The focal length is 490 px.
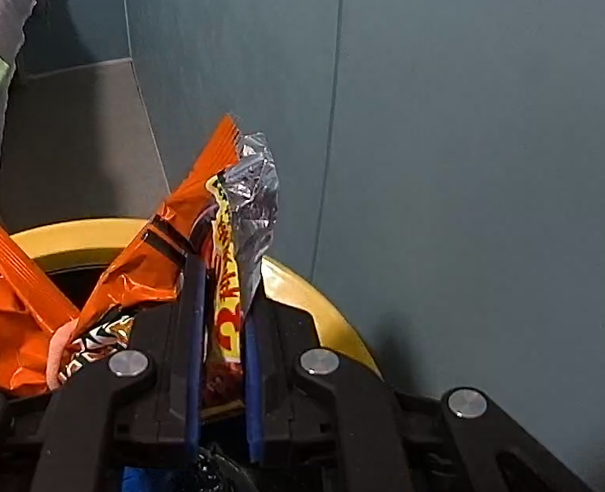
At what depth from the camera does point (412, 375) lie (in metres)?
0.234

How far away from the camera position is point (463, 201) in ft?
0.549

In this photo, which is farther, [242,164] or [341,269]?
[341,269]

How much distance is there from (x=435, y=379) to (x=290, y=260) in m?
0.186

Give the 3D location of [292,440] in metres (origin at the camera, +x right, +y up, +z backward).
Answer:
(-0.001, -0.032, -0.074)

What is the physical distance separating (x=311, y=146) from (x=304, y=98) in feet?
0.096

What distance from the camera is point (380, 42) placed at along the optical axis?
0.186 metres

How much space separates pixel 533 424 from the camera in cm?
15.3

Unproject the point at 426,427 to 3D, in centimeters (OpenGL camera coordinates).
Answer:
(2.2, -3.3, -8.0)

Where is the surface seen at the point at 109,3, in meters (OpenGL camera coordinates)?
(-0.650, 0.817, -1.406)

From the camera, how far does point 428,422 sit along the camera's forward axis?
81 millimetres

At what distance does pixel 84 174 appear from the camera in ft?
3.752

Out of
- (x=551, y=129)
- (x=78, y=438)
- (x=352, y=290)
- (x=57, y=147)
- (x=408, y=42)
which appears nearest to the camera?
(x=78, y=438)

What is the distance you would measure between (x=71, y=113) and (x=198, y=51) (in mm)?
1019

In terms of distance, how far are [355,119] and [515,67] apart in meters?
0.110

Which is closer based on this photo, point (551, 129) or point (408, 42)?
point (551, 129)

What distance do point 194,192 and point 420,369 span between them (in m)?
0.148

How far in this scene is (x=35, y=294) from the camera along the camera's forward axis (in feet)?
0.442

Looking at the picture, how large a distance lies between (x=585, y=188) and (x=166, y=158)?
1066 millimetres

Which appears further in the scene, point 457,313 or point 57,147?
point 57,147

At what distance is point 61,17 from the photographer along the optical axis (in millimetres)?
1370

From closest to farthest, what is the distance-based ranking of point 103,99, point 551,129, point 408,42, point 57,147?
point 551,129, point 408,42, point 57,147, point 103,99

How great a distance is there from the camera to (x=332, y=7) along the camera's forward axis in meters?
0.213
